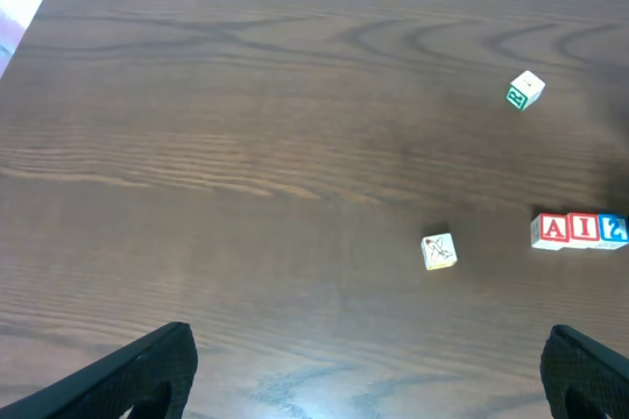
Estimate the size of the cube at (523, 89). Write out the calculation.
Physical size ~ 3.5 cm
Endpoints: (513, 80), (535, 99)
Size in the image = sqrt((535 - 513)**2 + (99 - 80)**2) = 29 px
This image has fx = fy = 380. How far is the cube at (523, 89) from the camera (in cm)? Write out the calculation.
Distance = focal length * physical size / size in the image = 380 * 3.5 / 29 = 45.9 cm
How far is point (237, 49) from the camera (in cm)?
55.0
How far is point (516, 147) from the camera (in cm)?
46.4
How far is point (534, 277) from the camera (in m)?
0.41
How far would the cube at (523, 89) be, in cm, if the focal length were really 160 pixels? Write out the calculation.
Distance = focal length * physical size / size in the image = 160 * 3.5 / 29 = 19.3 cm
